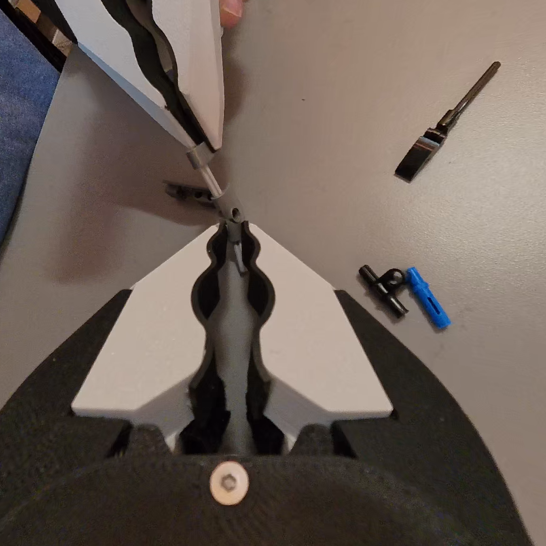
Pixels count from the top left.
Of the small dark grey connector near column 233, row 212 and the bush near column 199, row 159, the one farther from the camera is the small dark grey connector.
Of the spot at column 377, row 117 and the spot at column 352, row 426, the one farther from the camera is the spot at column 377, row 117.
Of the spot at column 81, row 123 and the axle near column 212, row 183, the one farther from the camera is the spot at column 81, row 123.
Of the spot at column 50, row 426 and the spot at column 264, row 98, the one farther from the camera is the spot at column 264, row 98.
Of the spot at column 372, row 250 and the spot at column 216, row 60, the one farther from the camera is the spot at column 372, row 250.
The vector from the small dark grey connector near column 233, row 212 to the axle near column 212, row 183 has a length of 2.0 cm.
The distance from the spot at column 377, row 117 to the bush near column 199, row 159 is 8.7 cm.
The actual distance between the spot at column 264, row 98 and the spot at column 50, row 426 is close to 17.9 cm.
